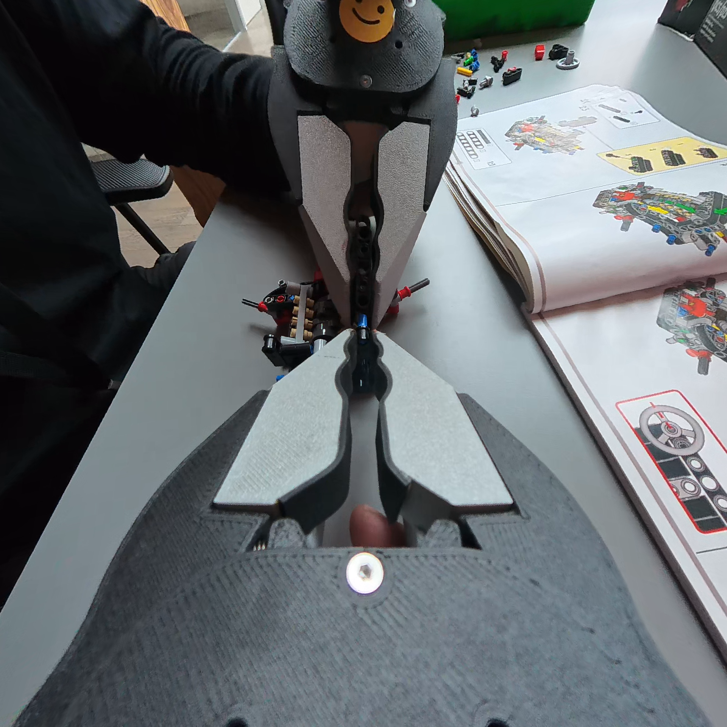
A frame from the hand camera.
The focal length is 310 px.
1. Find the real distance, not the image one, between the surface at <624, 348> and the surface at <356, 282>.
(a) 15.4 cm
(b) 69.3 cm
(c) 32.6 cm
(a) 15.4 cm
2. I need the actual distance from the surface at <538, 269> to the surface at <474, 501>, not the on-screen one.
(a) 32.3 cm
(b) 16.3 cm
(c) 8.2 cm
(b) 16.3 cm
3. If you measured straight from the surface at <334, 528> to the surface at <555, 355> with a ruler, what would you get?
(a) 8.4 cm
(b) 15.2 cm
(b) 15.2 cm
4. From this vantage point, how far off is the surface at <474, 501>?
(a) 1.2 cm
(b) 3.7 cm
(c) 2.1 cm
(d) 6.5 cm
(d) 6.5 cm
